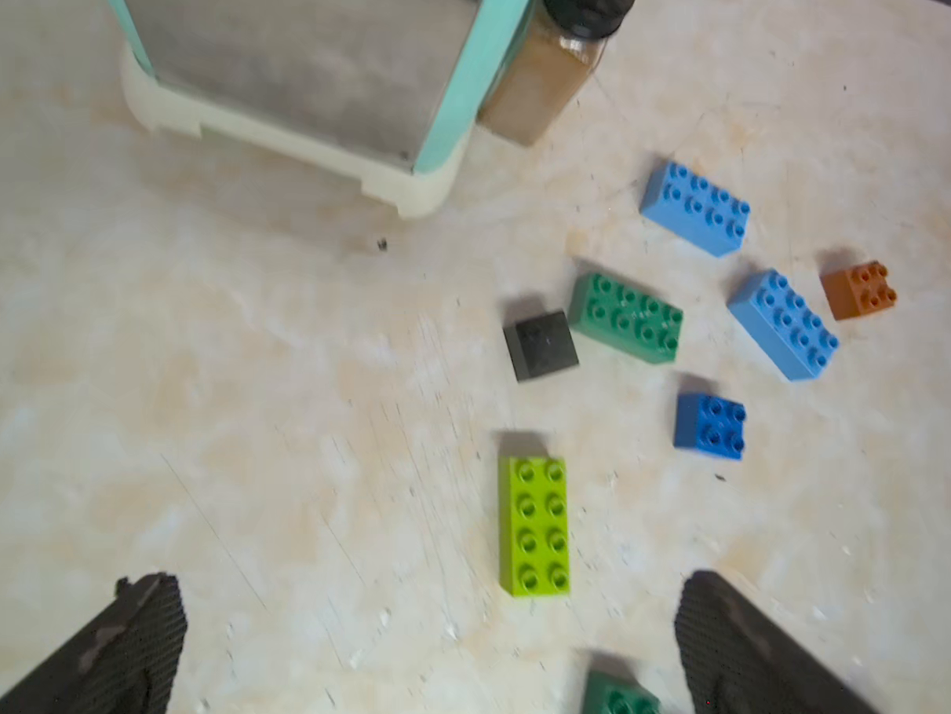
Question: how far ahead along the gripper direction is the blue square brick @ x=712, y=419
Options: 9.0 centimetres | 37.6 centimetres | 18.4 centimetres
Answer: 18.4 centimetres

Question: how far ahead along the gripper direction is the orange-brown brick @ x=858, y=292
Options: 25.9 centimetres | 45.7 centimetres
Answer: 25.9 centimetres

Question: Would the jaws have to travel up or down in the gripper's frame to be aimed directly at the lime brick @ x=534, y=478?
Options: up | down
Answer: down

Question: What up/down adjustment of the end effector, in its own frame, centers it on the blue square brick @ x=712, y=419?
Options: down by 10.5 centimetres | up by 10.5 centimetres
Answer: down by 10.5 centimetres

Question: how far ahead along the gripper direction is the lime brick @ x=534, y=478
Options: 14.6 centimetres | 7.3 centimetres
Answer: 14.6 centimetres

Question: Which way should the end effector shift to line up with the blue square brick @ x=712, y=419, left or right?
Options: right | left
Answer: right

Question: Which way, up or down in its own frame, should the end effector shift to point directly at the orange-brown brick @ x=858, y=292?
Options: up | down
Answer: down

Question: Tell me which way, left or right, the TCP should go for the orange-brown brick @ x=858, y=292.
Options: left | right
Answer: right

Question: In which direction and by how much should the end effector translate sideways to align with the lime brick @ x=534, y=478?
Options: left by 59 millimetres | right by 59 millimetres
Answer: right by 59 millimetres

